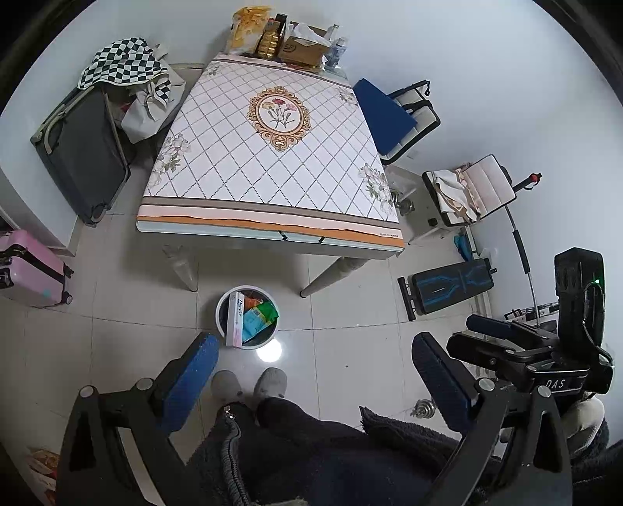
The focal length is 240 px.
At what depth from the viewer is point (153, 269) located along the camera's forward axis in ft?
3.252

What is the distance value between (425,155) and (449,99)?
2.063ft

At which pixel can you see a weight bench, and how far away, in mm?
[448, 286], 1532 mm

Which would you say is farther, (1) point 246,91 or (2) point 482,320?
(1) point 246,91

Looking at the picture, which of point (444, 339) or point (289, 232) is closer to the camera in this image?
point (289, 232)

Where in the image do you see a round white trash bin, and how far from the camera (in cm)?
(220, 308), 84.9 cm

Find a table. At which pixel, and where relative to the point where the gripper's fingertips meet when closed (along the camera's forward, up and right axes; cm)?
[269,164], offset (44.2, 29.5, -11.4)

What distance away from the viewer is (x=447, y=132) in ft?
4.755

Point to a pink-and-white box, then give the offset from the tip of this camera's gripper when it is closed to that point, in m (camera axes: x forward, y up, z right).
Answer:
[236,319], offset (0.684, -0.163, -0.278)

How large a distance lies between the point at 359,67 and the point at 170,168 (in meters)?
1.220

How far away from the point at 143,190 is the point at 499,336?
1.596 metres

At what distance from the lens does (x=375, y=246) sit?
608 millimetres

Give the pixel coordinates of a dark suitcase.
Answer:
(82, 156)

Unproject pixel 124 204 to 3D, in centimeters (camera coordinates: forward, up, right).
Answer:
(103.3, 35.2, -109.7)

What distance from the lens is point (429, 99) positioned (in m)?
1.185

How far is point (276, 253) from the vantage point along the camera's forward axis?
1282 mm

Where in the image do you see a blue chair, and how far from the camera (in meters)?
(386, 113), 1.134 meters

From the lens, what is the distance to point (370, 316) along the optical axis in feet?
4.500

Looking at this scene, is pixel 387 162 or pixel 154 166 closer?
pixel 154 166

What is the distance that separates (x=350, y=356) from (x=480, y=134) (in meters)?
1.971

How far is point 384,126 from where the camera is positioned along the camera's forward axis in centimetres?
118.0

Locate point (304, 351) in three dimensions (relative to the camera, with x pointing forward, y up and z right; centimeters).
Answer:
(115.4, -43.6, -4.5)

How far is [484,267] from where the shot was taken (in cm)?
170.2
